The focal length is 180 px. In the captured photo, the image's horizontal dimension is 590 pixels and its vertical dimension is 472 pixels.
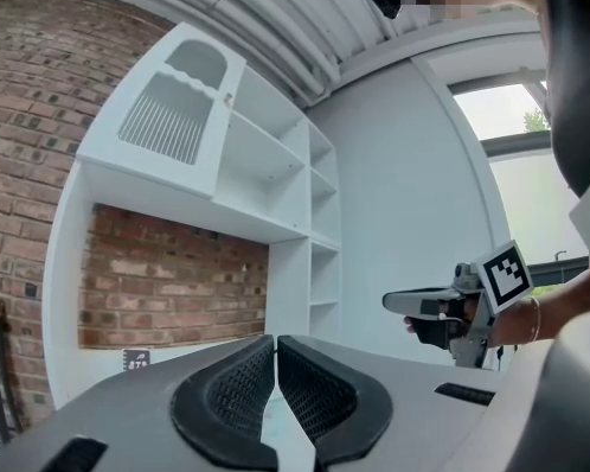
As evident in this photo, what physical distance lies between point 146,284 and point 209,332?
31.5cm

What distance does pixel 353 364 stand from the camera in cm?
6.4

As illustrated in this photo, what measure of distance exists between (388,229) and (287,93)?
1.422m

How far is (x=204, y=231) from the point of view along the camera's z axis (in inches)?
26.45

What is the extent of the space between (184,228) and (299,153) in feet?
1.985

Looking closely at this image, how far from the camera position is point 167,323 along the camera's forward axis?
0.496 metres

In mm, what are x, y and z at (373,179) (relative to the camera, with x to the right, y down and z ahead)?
(466, -332, 1019)

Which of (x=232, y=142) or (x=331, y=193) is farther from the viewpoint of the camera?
(x=331, y=193)

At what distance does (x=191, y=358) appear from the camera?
2.45 inches

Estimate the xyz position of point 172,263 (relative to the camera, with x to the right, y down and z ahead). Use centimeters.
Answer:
(-43.9, 9.7, 55.1)

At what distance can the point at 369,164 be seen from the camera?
106.0cm

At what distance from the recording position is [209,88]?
40.6 centimetres

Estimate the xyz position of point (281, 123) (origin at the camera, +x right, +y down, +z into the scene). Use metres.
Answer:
(-0.060, -0.600, 0.881)

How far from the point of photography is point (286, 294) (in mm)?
704

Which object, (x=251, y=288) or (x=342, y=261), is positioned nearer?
(x=251, y=288)

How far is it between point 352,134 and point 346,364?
56.08 inches

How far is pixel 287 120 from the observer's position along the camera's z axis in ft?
2.835

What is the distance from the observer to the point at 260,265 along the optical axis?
884mm

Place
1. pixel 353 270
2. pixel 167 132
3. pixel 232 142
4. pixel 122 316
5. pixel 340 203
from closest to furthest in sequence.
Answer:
1. pixel 167 132
2. pixel 122 316
3. pixel 232 142
4. pixel 353 270
5. pixel 340 203

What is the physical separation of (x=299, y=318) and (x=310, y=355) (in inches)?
24.43

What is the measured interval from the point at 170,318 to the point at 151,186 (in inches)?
18.54

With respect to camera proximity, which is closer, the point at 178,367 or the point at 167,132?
the point at 178,367

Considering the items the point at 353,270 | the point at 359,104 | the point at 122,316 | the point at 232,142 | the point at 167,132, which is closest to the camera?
the point at 167,132
